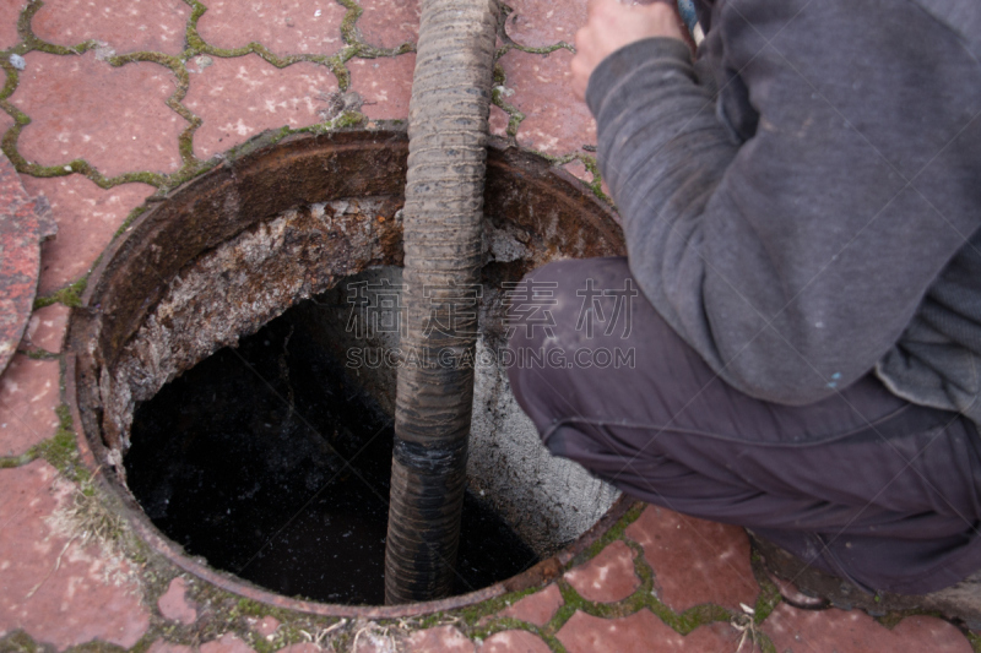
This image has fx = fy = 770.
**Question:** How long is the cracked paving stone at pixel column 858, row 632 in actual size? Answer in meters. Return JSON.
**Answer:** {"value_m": 0.198}

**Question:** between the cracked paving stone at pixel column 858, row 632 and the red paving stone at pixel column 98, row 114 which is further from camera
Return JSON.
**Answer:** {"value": "red paving stone"}

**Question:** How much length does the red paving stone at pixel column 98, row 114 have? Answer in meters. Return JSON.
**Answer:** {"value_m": 0.209}

